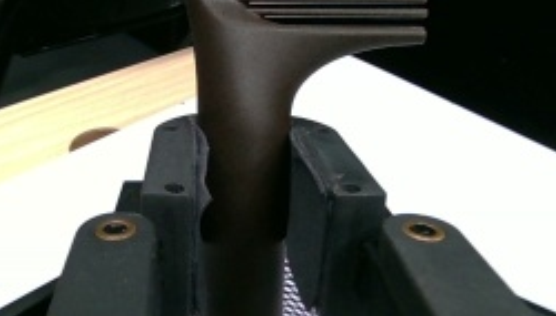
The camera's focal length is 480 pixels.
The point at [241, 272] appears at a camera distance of 10.2 cm.
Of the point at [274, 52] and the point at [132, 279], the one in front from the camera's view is the point at [132, 279].
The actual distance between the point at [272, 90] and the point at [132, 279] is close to 4.9 cm.
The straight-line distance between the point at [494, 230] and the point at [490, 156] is 8.5 cm.
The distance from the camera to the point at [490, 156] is 37.8 cm.
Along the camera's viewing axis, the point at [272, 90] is 9.7 cm out.
